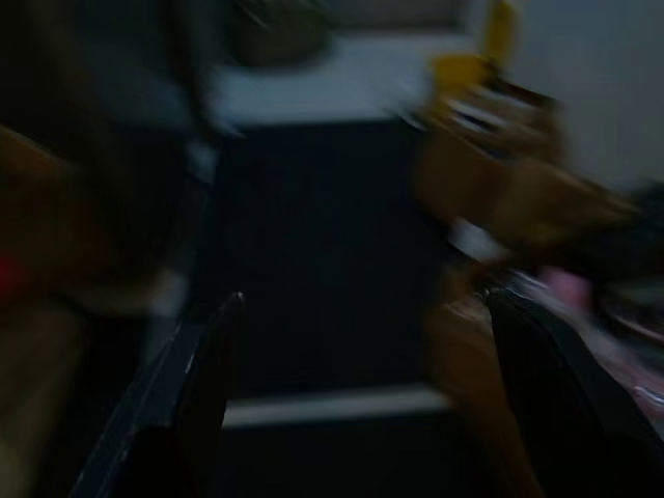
The spot at column 476, row 153 sits 100.8 cm from the camera.
The spot at column 85, row 344 has a depth from the camera of 98.4 cm.
The camera is separated from the spot at column 225, row 347 by 9.4 cm.
Comparing how far the spot at column 588, row 417 and the spot at column 496, row 304 are from the camera, the farther is the spot at column 496, row 304.
